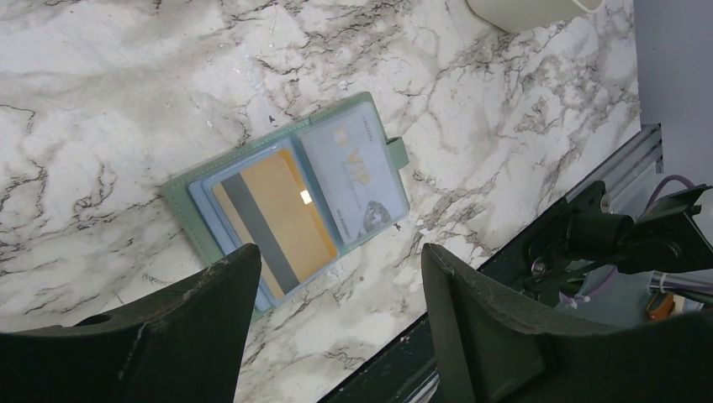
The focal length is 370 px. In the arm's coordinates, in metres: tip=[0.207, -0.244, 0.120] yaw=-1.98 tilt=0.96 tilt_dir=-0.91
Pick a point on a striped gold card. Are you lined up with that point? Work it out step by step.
Striped gold card: pixel (263, 196)
Spot straight below the gripper: (260, 226)
Gap right in the image: about 0.003 m
Gap up in the image: about 0.019 m
Image right, in the arm's axes = (cos(yaw), sin(yaw)) = (cos(-1.98), sin(-1.98)) = (-0.398, -0.917)
Image up, in the arm's axes = (-sin(yaw), cos(yaw)) = (0.917, -0.398)
Move = gap right * image right + gap up * image up = 0.003 * (-0.398, -0.917) + 0.019 * (0.917, -0.398) = (0.016, -0.010) m
New position = tip + move = (0.207, -0.244) + (0.016, -0.010) = (0.223, -0.254) m
Distance to move = sqrt(0.016^2 + (-0.010)^2) = 0.019 m
Lined up (within 0.02 m)? 0.019 < 0.02, so yes
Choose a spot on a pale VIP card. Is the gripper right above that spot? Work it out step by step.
Pale VIP card: pixel (345, 143)
Spot straight below the gripper: (260, 226)
Gap right in the image: about 0.059 m
Gap up in the image: about 0.054 m
Image right, in the arm's axes = (cos(yaw), sin(yaw)) = (cos(-1.98), sin(-1.98)) = (-0.398, -0.917)
Image up, in the arm's axes = (-sin(yaw), cos(yaw)) = (0.917, -0.398)
Move = gap right * image right + gap up * image up = 0.059 * (-0.398, -0.917) + 0.054 * (0.917, -0.398) = (0.026, -0.076) m
New position = tip + move = (0.207, -0.244) + (0.026, -0.076) = (0.233, -0.320) m
Distance to move = sqrt(0.026^2 + (-0.076)^2) = 0.080 m
Lined up (within 0.02 m)? 0.080 >= 0.02, so no
